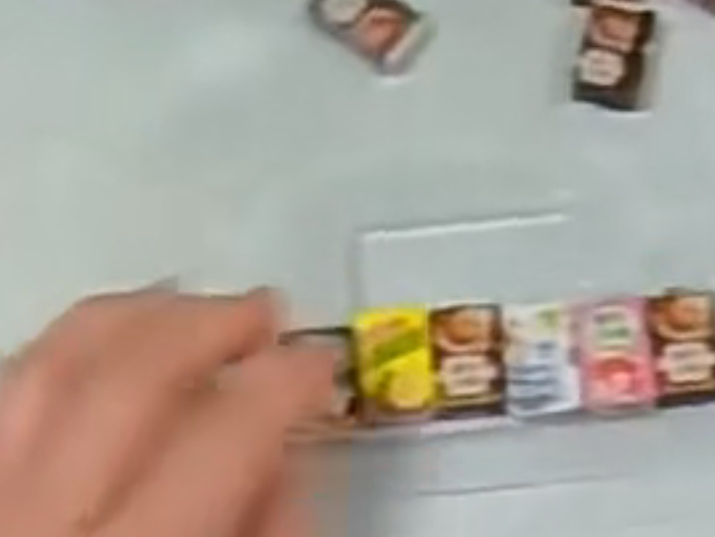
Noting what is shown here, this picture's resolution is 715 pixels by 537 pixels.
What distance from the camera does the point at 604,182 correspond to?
430 mm

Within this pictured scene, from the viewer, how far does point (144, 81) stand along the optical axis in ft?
1.492

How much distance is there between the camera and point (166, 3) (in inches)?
18.12

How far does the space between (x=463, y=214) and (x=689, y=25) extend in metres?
0.075

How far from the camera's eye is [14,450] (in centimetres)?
35.7

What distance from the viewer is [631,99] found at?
0.437 meters

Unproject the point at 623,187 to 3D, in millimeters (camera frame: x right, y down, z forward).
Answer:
(64, -20, 429)

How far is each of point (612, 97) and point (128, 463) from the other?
0.523 feet

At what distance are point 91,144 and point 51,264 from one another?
32 millimetres

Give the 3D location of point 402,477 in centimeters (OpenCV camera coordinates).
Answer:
(1.0, 4.7, 40.7)

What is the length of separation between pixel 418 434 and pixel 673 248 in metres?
0.076

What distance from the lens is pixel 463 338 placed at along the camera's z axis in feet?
1.364

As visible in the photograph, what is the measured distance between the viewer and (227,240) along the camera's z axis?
0.438 metres

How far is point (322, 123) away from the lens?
17.63 inches

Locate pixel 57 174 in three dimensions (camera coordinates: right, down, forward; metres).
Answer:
(-0.072, -0.023, 0.447)

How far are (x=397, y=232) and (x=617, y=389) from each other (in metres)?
0.068

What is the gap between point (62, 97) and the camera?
45.3 cm

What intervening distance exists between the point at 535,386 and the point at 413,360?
29mm
